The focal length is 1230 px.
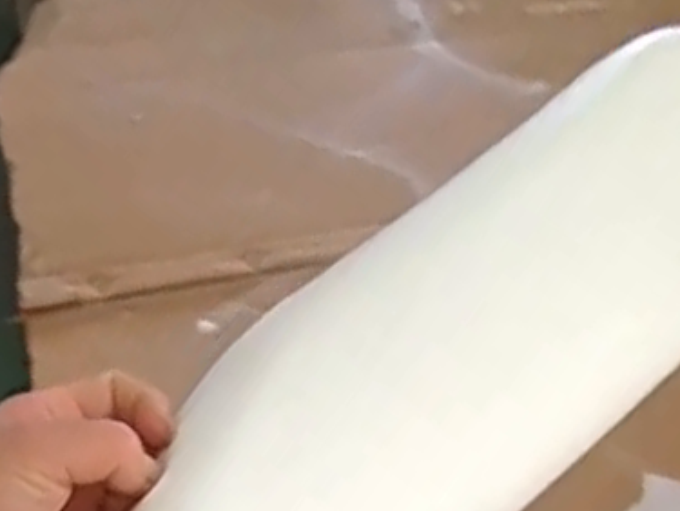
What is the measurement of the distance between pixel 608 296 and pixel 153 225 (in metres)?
0.452

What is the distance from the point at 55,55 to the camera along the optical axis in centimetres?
95.4

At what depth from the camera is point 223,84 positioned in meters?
0.958

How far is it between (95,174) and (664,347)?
0.495 meters

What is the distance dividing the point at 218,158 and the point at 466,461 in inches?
19.40

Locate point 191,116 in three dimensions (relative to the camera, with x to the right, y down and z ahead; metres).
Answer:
(-0.113, -0.105, 0.934)

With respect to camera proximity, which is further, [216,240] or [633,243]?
[216,240]

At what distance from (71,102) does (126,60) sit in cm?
6.2

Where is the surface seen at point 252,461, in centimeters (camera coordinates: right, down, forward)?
(-3.1, 7.3, 43.8)

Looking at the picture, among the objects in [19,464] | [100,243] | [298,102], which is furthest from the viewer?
[298,102]

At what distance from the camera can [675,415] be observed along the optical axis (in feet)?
2.609

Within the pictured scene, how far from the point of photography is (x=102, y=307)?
2.725 ft

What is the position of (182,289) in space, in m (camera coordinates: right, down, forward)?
(-0.110, 0.023, 0.852)

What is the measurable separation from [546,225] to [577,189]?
19 mm

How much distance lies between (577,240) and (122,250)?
1.455 feet

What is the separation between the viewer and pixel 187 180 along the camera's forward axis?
898 mm

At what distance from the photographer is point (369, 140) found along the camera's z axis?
0.944 meters

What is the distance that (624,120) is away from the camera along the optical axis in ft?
1.651

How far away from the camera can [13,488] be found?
40.3cm

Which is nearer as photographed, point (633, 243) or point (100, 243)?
point (633, 243)

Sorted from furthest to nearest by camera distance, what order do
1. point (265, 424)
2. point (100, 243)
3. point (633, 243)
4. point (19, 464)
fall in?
point (100, 243) > point (633, 243) > point (265, 424) > point (19, 464)

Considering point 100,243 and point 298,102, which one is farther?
point 298,102

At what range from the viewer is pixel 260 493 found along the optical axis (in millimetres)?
435
